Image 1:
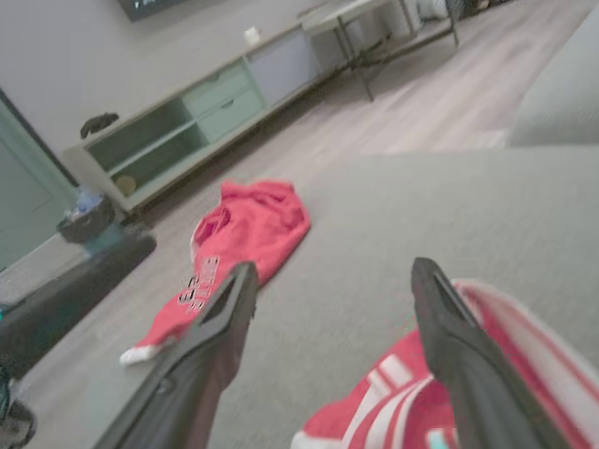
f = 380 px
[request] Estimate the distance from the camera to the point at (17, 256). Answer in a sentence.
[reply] From where the picture was taken, the point at (17, 256) is about 235 centimetres away.
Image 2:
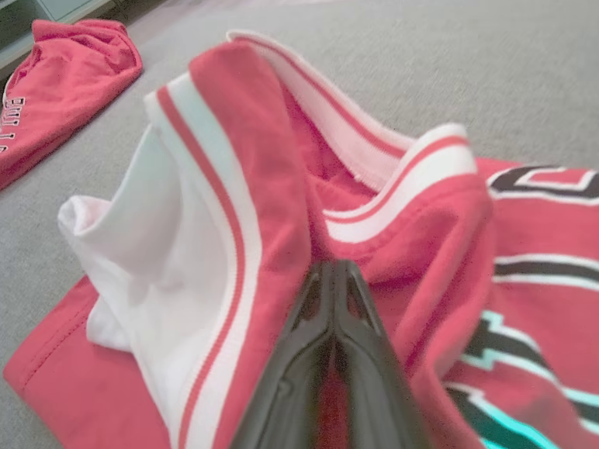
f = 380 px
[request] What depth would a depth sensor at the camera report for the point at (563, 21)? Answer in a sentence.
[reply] The image puts the point at (563, 21) at a depth of 22 centimetres.
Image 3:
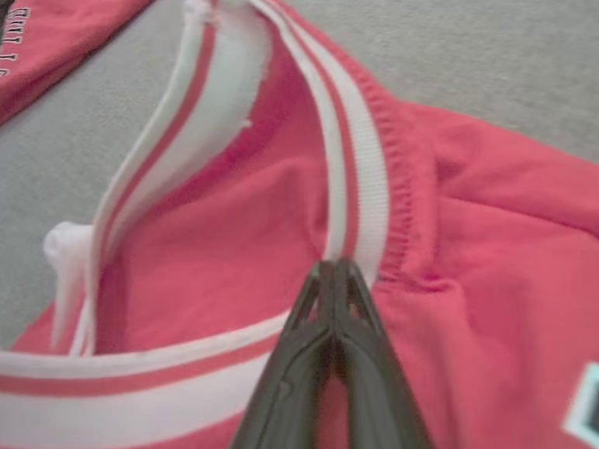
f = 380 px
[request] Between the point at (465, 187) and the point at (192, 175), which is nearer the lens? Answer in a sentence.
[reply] Of the point at (192, 175) and the point at (465, 187), nearest the camera position is the point at (465, 187).
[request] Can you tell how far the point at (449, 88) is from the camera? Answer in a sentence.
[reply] The point at (449, 88) appears at a camera distance of 14 centimetres.
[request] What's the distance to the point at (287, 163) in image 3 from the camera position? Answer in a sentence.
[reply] The image puts the point at (287, 163) in image 3 at a depth of 12 centimetres.
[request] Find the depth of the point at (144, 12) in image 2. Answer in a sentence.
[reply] The distance from the camera to the point at (144, 12) in image 2 is 223 centimetres.
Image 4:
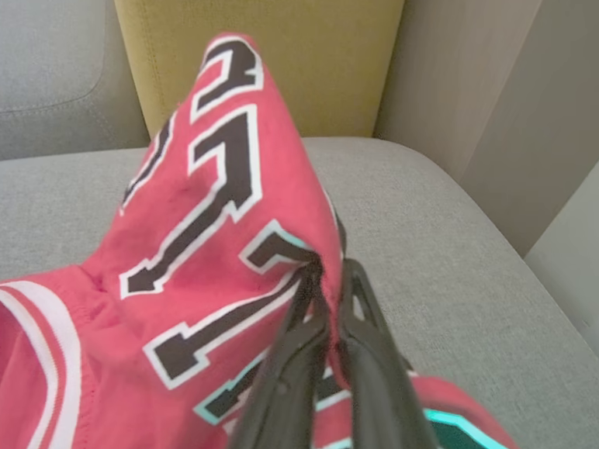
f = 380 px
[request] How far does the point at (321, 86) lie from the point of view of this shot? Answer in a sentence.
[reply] The z-distance from the camera to the point at (321, 86) is 48 centimetres.
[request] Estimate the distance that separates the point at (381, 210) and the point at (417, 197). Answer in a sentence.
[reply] A straight line from the point at (381, 210) to the point at (417, 197) would be 5 centimetres long.
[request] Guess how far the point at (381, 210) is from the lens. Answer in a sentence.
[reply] Measured from the camera, the point at (381, 210) is 33 centimetres away.
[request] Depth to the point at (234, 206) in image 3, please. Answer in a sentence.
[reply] The point at (234, 206) in image 3 sits 12 centimetres from the camera.
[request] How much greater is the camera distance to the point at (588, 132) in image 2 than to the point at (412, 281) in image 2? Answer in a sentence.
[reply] The camera's distance to the point at (588, 132) in image 2 is greater than its distance to the point at (412, 281) in image 2 by 5 centimetres.
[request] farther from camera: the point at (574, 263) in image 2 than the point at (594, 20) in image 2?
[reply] nope
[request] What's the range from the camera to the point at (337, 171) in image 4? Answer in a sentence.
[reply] The depth at the point at (337, 171) in image 4 is 37 centimetres.
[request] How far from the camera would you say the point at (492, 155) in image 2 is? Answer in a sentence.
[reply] Looking through the camera, the point at (492, 155) in image 2 is about 16 centimetres away.
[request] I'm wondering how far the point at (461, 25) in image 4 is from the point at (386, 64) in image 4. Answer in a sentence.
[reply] The Euclidean distance from the point at (386, 64) in image 4 to the point at (461, 25) in image 4 measures 11 centimetres.
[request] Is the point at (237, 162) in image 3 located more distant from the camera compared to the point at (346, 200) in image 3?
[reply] yep
